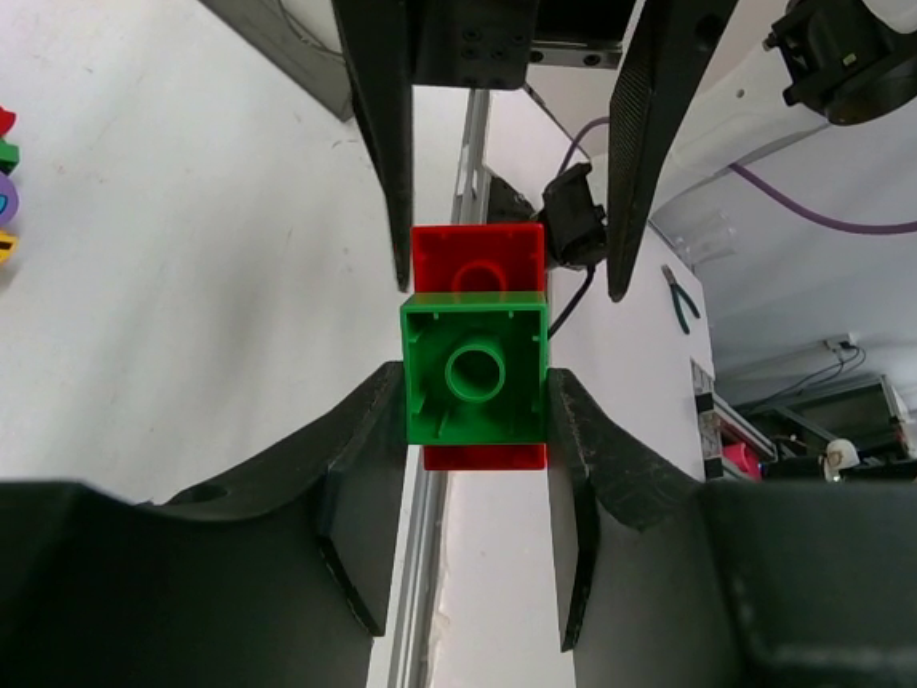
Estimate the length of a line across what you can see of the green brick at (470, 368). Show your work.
Physical size ≈ 3.2 cm
Endpoints: (405, 368), (546, 368)
Apparent size = 546 - 405 = 141 px
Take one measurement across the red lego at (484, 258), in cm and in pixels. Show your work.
Physical size ≈ 3.2 cm
Endpoints: (412, 261), (545, 256)
Apparent size = sqrt((545 - 412)^2 + (261 - 256)^2) = 133 px
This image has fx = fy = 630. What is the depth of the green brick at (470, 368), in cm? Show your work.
Depth = focal length * physical size / apparent size = 630 * 3.2 / 141 = 14.3 cm
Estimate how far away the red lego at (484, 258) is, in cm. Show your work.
Depth = focal length * physical size / apparent size = 630 * 3.2 / 133 = 15.2 cm
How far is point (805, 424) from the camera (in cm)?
288.0
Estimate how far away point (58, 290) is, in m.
0.337
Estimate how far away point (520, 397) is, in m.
0.145
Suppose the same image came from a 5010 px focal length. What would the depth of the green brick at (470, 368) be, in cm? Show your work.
Depth = focal length * physical size / apparent size = 5010 * 3.2 / 141 = 113.7 cm
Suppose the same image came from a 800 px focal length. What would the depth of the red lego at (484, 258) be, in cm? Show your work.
Depth = focal length * physical size / apparent size = 800 * 3.2 / 133 = 19.2 cm
